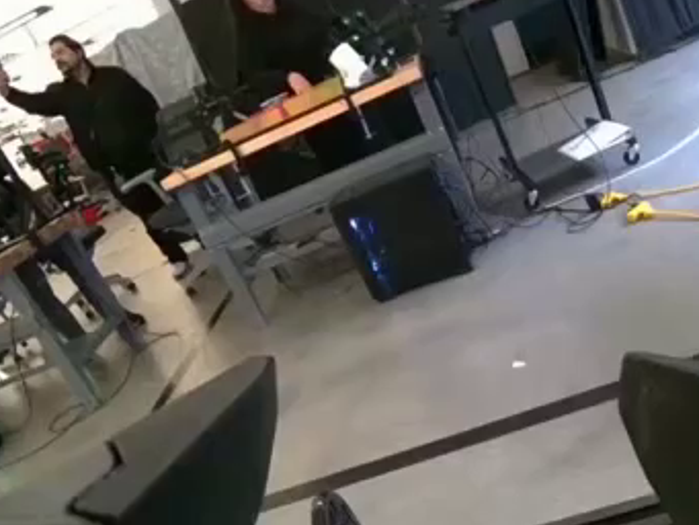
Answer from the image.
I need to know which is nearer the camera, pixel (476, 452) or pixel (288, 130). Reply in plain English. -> Between pixel (288, 130) and pixel (476, 452), the nearer to the camera turns out to be pixel (476, 452).
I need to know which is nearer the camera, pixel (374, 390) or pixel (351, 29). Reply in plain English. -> Between pixel (351, 29) and pixel (374, 390), the nearer to the camera turns out to be pixel (374, 390).
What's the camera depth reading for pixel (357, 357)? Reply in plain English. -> Pixel (357, 357) is at a depth of 2.60 m.
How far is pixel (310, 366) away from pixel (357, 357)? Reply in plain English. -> The distance from pixel (310, 366) to pixel (357, 357) is 0.22 m.
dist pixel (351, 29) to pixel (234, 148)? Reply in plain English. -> The segment joining pixel (351, 29) and pixel (234, 148) has a length of 0.76 m.
